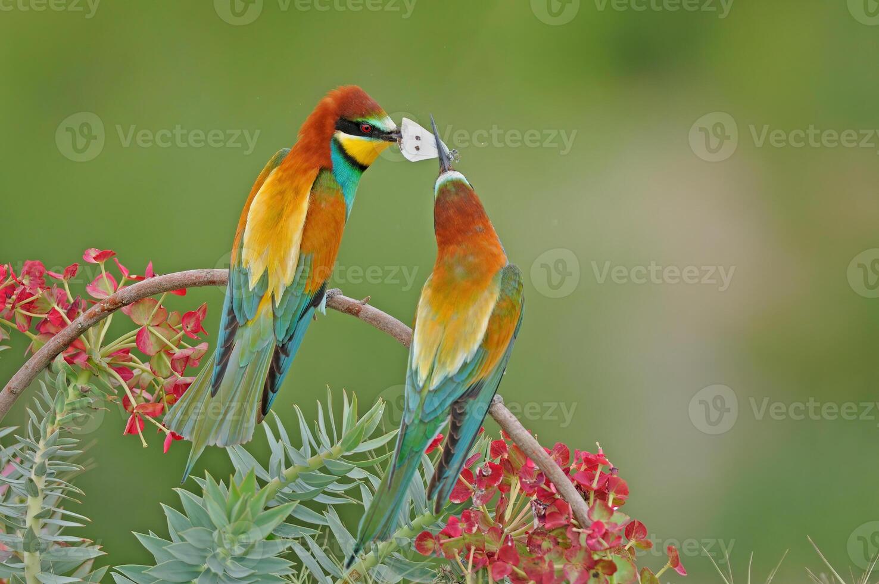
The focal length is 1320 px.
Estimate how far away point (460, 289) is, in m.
0.766
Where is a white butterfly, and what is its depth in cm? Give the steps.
Position in the image: (418, 142)
Edge pixels: (400, 127), (437, 157)
Span in the image = sqrt((437 - 400)**2 + (157 - 127)**2) = 48 px
Physical span ~ 2.9 cm
Distance from the camera = focal length * physical span / span in the image = 1320 * 2.9 / 48 = 79.8 cm
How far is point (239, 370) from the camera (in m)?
0.754
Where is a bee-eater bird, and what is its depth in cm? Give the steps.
Position in the image: (450, 350)
Edge pixels: (348, 565), (436, 129)
Span in the image = sqrt((436 - 348)**2 + (565 - 129)**2) = 445 px
Physical span ~ 25.4 cm
Distance from the camera = focal length * physical span / span in the image = 1320 * 25.4 / 445 = 75.3 cm
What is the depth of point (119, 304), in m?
0.762
